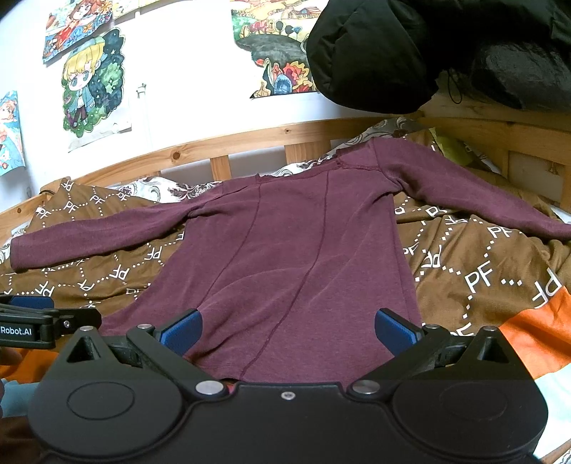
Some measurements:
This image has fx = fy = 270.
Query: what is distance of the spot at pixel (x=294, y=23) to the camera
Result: The depth is 0.565 m.
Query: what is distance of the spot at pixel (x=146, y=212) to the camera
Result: The depth is 0.489 m.
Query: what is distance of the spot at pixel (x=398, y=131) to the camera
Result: The depth is 0.512 m.
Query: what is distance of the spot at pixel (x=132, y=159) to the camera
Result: The depth is 0.603 m.
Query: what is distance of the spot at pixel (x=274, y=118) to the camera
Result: The depth is 0.677 m.
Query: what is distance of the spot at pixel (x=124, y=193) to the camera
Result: The depth is 0.539 m.
